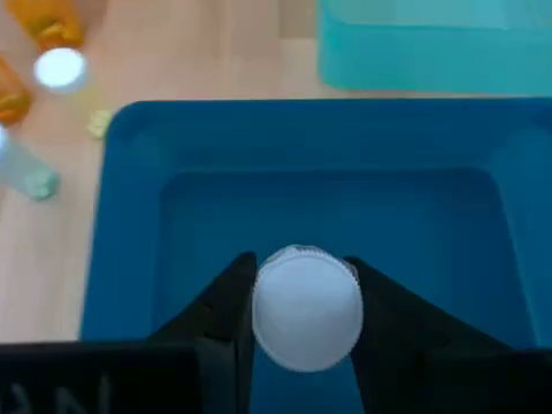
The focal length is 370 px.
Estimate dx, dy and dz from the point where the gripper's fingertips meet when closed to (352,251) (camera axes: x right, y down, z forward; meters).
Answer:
(0.039, 0.008, 0.125)

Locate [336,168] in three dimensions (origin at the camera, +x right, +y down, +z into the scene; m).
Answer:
(0.040, -0.026, 0.251)

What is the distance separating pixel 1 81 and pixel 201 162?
13.8 cm

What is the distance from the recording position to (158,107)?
0.190 meters

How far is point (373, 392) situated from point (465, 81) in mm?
251

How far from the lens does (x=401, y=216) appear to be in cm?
24.3

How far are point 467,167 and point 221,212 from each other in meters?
0.169

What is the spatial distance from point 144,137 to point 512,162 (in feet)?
0.741

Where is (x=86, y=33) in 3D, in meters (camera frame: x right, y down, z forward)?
(-0.149, -0.136, 0.290)

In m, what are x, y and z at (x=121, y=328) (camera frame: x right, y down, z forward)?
(-0.075, 0.059, 0.179)

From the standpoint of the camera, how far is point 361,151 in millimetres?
235

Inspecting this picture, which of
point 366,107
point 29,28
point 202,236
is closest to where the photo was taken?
point 366,107

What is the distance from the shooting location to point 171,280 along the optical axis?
0.738ft

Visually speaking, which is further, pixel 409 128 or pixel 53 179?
pixel 53 179

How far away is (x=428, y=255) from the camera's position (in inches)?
9.24

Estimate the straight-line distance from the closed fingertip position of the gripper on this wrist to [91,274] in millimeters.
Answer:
99

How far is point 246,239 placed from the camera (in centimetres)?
23.5

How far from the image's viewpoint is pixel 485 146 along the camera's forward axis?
0.764ft

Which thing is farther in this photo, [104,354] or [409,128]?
[409,128]

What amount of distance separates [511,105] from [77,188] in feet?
0.864

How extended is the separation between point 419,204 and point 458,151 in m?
0.041

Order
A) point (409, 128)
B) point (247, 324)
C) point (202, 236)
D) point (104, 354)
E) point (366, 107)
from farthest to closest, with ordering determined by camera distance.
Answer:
1. point (202, 236)
2. point (409, 128)
3. point (366, 107)
4. point (247, 324)
5. point (104, 354)

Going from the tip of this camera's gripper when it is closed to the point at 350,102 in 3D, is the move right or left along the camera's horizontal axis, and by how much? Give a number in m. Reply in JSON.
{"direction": "right", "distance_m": 0.029}

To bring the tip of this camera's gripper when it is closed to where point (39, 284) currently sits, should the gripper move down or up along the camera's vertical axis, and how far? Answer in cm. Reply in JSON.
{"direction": "down", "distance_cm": 2.7}

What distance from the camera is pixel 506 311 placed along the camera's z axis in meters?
0.223

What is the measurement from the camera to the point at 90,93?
0.224 m

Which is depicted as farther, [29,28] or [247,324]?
[29,28]
